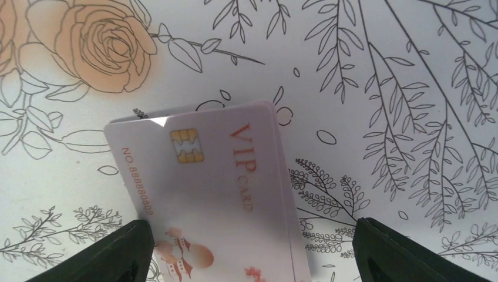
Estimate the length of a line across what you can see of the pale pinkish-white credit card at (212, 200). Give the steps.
Physical span ≈ 5.7 cm
Endpoints: (139, 217), (289, 184)
Span in the image = sqrt((289 - 139)^2 + (217 - 184)^2) = 154 px
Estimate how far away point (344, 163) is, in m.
0.09
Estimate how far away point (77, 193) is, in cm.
8.9
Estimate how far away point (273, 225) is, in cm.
9.4
